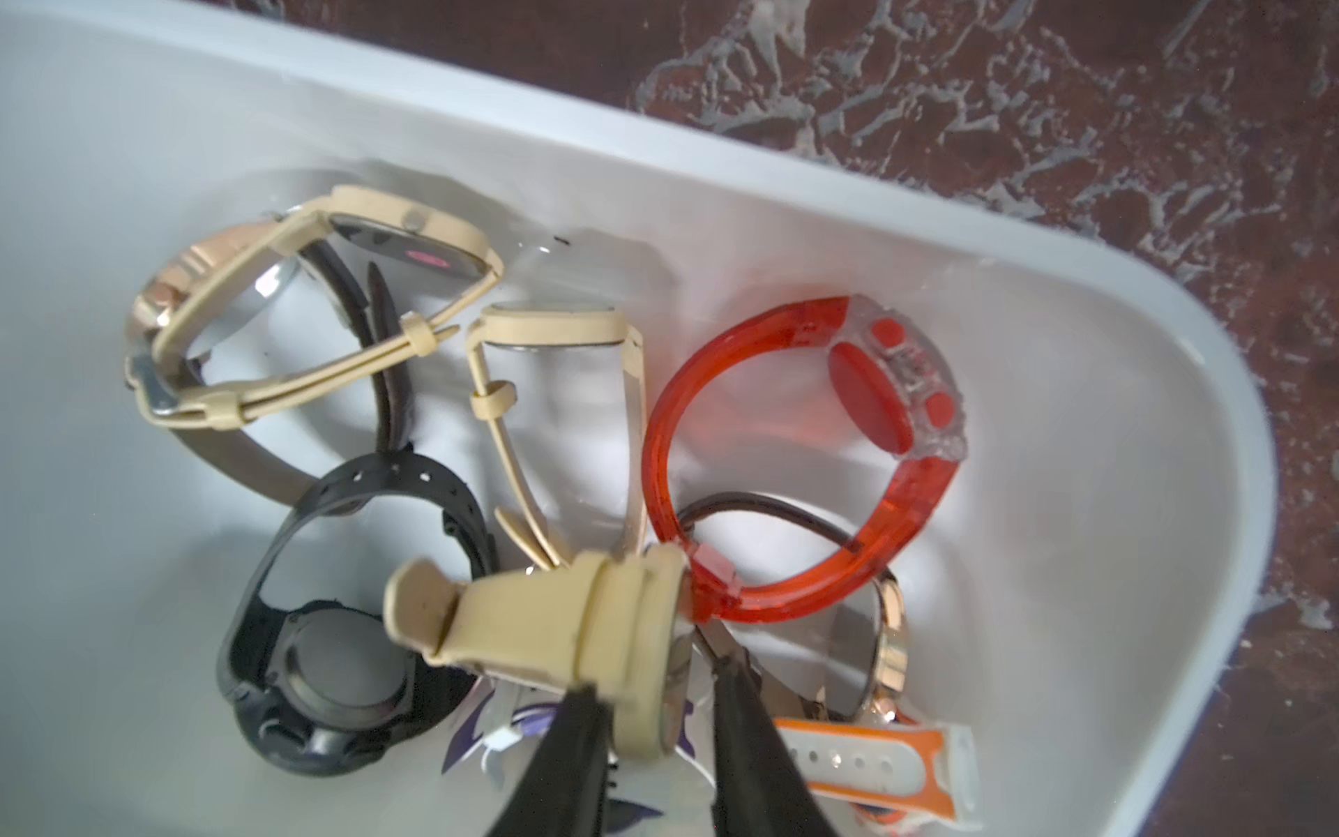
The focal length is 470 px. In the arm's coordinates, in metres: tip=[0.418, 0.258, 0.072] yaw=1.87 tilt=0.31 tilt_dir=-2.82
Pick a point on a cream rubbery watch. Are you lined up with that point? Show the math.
Cream rubbery watch: at (388, 224)
Where the gripper would land: (660, 680)
Gap right in the picture ~ -0.057 m
Gap up in the picture ~ 0.086 m
Picture right, in the arm's axes = (cos(yaw), sin(yaw)) = (cos(1.87), sin(1.87)) = (-0.295, 0.956)
Picture up, in the arm's axes = (-sin(yaw), cos(yaw)) = (-0.956, -0.295)
Move = gap right * picture right + gap up * picture up = -0.057 * (-0.295, 0.956) + 0.086 * (-0.956, -0.295) = (-0.065, -0.080) m
Target = tip + move = (0.418, 0.258) + (-0.065, -0.080) = (0.353, 0.178) m
Distance to move = sqrt((-0.065)**2 + (-0.080)**2) = 0.103 m
Lined up (within 0.02 m)? 0.103 >= 0.02, so no
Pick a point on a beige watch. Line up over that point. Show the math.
Beige watch: at (593, 329)
Where the gripper would land: (660, 680)
Gap right in the picture ~ -0.015 m
Gap up in the picture ~ 0.065 m
Picture right, in the arm's axes = (cos(yaw), sin(yaw)) = (cos(1.87), sin(1.87)) = (-0.295, 0.956)
Picture up, in the arm's axes = (-sin(yaw), cos(yaw)) = (-0.956, -0.295)
Move = gap right * picture right + gap up * picture up = -0.015 * (-0.295, 0.956) + 0.065 * (-0.956, -0.295) = (-0.058, -0.034) m
Target = tip + move = (0.418, 0.258) + (-0.058, -0.034) = (0.360, 0.224) m
Distance to move = sqrt((-0.058)**2 + (-0.034)**2) = 0.067 m
Lined up before moving (within 0.02 m)? 0.067 >= 0.02, so no
